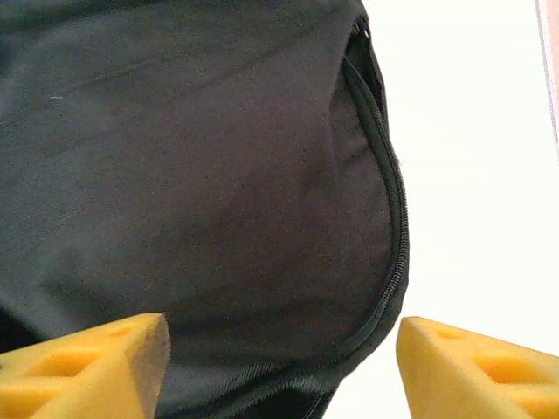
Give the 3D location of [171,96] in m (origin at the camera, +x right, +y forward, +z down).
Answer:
(-0.065, 0.210, -0.069)

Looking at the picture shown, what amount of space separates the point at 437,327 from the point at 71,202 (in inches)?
7.27

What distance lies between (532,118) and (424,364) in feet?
1.257

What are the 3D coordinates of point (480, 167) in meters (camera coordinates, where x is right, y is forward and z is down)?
(0.201, 0.338, -0.042)

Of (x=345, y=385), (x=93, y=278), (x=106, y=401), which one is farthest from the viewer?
(x=345, y=385)

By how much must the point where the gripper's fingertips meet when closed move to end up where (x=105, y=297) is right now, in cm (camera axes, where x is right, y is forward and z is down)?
(-9.1, 8.3, 1.2)

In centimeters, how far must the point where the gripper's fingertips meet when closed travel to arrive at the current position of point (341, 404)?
23.9

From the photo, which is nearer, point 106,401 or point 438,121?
point 106,401

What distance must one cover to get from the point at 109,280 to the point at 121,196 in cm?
4.6

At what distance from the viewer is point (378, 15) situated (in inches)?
13.52

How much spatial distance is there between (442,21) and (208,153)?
307 millimetres

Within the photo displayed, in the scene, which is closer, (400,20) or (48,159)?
(48,159)

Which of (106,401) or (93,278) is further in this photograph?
(93,278)

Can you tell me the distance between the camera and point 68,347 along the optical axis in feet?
0.236

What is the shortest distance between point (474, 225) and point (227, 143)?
0.840ft

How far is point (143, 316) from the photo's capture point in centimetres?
8.8

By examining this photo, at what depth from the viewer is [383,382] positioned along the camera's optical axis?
29.4 cm

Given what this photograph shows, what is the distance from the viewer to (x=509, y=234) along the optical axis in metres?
0.332

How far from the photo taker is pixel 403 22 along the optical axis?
34.7 cm

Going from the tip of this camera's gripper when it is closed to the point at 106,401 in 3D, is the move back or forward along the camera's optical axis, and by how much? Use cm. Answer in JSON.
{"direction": "back", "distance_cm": 3.0}

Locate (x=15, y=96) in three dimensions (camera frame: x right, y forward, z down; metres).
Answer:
(-0.149, 0.193, -0.064)

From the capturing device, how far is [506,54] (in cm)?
36.0

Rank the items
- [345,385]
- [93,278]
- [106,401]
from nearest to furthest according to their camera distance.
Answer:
[106,401] → [93,278] → [345,385]

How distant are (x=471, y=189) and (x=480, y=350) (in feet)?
0.995

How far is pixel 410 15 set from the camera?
34.9 cm

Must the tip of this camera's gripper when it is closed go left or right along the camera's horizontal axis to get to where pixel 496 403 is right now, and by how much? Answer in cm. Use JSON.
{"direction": "right", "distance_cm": 3.4}

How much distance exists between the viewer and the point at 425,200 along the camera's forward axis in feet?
1.062
